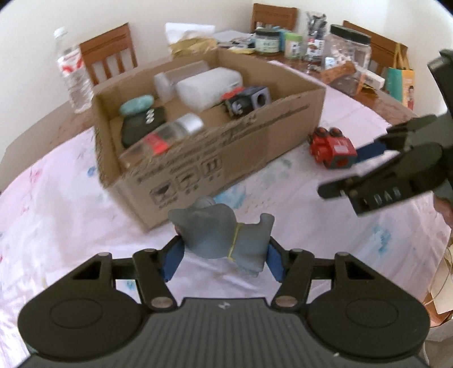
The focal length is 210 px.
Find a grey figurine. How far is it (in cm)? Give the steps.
Position in the image: (208, 226)
Opposite edges: (168, 218), (267, 247)
Size in the image = √((267 − 168)² + (247 − 218)²) = 103 px
Actual size ≈ 6.6 cm
Distance = focal length × actual size ÷ size in the image = 210 × 6.6 ÷ 103 = 13.5 cm
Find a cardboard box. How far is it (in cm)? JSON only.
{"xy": [209, 161], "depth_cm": 17.9}
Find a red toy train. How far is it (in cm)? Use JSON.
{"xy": [331, 148], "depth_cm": 21.3}
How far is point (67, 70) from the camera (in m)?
0.30
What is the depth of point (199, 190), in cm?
19.5
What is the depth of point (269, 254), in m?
0.12
